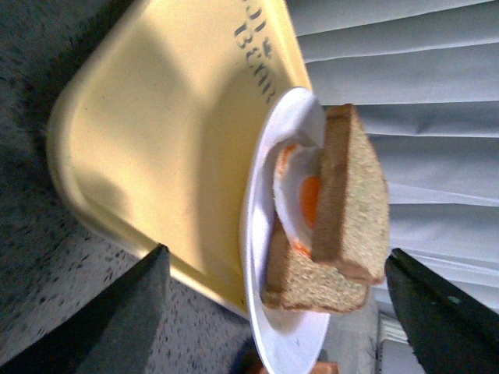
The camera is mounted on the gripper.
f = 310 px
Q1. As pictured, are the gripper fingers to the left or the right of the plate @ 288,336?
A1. left

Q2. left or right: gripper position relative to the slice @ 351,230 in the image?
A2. left

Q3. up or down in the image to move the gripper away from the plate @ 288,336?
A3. up

